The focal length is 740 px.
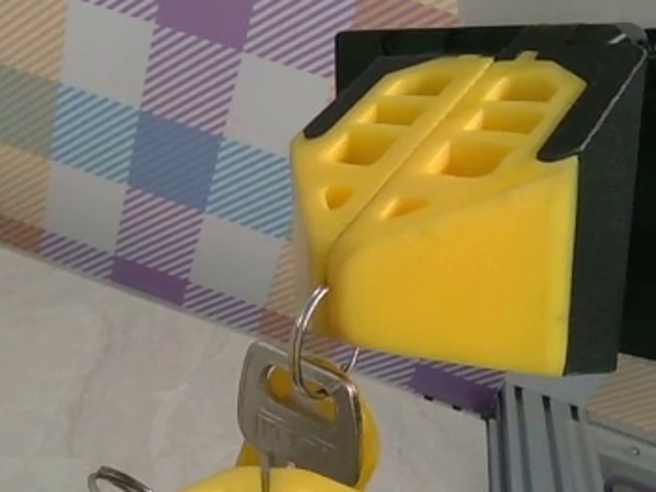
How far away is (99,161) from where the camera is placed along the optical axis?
751mm

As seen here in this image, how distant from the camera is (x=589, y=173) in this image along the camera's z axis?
0.113 metres

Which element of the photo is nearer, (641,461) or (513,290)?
(513,290)

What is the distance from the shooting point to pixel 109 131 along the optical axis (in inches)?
28.89

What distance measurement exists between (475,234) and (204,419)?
0.549 metres

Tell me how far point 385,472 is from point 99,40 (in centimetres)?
47.8

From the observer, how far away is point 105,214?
2.559ft

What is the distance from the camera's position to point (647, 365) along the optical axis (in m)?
0.758

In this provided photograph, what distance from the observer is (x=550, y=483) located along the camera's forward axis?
0.679 m

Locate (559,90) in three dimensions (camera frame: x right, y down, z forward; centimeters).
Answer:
(3.8, -2.6, 12.6)

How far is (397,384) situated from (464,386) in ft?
0.230

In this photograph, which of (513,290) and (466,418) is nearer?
(513,290)

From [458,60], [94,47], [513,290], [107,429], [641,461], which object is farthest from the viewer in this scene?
[641,461]

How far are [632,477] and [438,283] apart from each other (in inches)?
28.29

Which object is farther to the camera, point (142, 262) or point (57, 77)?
point (142, 262)

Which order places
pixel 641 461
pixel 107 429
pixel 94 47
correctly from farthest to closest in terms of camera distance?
pixel 641 461, pixel 94 47, pixel 107 429

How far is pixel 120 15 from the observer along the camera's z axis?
0.675 m

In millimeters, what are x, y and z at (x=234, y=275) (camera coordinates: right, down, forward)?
(-102, 32, 790)

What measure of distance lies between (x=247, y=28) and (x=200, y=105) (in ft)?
0.295

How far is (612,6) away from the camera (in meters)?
0.163

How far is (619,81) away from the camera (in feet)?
0.408

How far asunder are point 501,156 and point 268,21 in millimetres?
580

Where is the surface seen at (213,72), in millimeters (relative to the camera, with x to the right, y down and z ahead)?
(-109, -165, 688)
